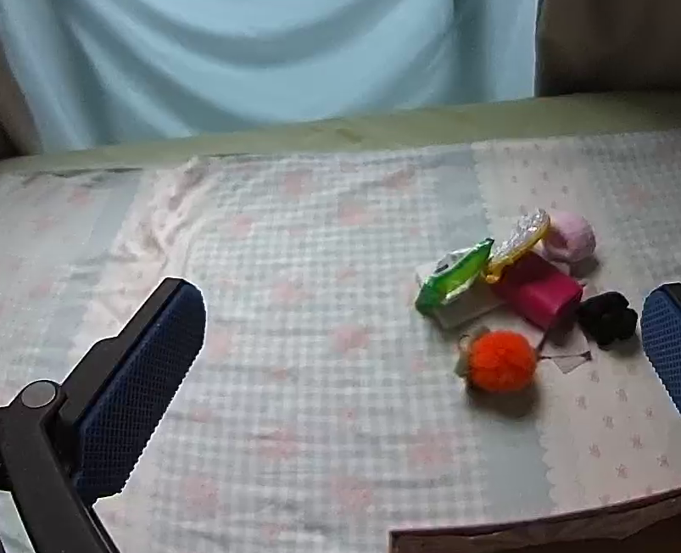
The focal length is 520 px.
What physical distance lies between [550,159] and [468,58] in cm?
40.9

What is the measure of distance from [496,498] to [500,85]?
90.6cm

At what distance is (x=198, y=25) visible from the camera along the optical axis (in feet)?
3.23

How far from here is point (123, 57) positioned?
1049 millimetres

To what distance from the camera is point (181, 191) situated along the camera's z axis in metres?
0.84

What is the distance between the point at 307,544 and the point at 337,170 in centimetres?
55.2

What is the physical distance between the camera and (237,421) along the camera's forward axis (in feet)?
1.94

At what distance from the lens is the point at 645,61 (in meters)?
0.78

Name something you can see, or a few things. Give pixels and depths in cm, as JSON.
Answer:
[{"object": "bed", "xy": [290, 382], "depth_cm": 61.5}, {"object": "orange pom-pom", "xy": [499, 360], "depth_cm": 52.5}, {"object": "pale pink roll", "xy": [572, 237], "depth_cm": 60.7}, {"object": "green packet", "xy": [453, 277], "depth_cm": 60.1}, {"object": "black scrunchie", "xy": [608, 315], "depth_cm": 54.1}, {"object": "magenta pouch", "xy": [540, 290], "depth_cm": 58.2}]

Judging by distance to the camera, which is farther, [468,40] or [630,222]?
[468,40]

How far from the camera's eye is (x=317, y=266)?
713mm

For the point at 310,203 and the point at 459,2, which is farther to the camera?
the point at 459,2

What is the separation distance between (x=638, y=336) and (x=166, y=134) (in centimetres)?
109.9

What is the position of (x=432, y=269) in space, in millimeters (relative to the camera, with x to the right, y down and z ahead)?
(119, -9, 674)

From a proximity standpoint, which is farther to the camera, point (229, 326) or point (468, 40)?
point (468, 40)

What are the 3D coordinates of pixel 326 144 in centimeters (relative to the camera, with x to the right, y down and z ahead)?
(-2.5, -22.2, 86.9)

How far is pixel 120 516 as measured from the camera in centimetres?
52.7

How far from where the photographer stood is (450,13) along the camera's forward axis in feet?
3.13
